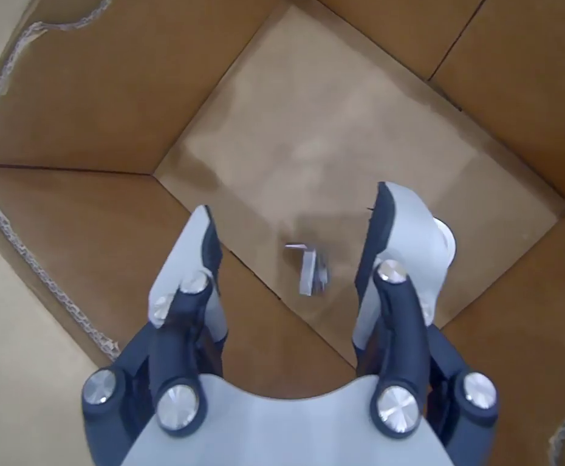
Operator: how far away is pixel x=442, y=93 from the small grey metal bracket at x=308, y=272
a. 0.102 metres
b. 0.172 metres
Robot: b.
Operator: Please tell me the depth of the small grey metal bracket at x=308, y=272 as seen from the camera.
a. 0.093 metres
b. 0.418 metres
c. 0.044 metres
d. 0.197 metres
Robot: d.
Operator: How far is pixel x=106, y=302 from me, looking through this camera?
a. 0.060 metres
b. 0.147 metres
c. 0.230 metres
d. 0.094 metres
Robot: b.
Operator: Can you estimate how far pixel x=355, y=16 is from pixel x=106, y=302?
a. 0.250 metres
b. 0.055 metres
c. 0.117 metres
Robot: a.
